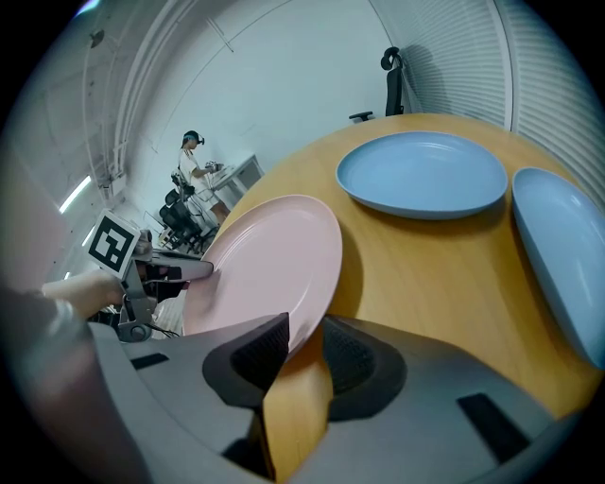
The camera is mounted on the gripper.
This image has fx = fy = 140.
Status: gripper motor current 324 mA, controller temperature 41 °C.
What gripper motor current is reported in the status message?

324 mA

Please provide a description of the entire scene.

A wooden table holds one pink plate and two blue dishes, with the dark-tipped jaws of a gripper in the foreground. At the left, another gripper device bearing a black-and-white square marker is at the edge of the pink plate. In the background, a person stands near a white desk in a pale-walled room with office chairs.

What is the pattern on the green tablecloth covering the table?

There is no tablecloth; the wooden surface is bare.

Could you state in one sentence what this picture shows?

The picture shows a fisheye view of gripper jaws in front of a wooden table with pink and blue tableware, in a room where a person stands in the background.

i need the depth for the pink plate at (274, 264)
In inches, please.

I'd estimate 6.6 inches.

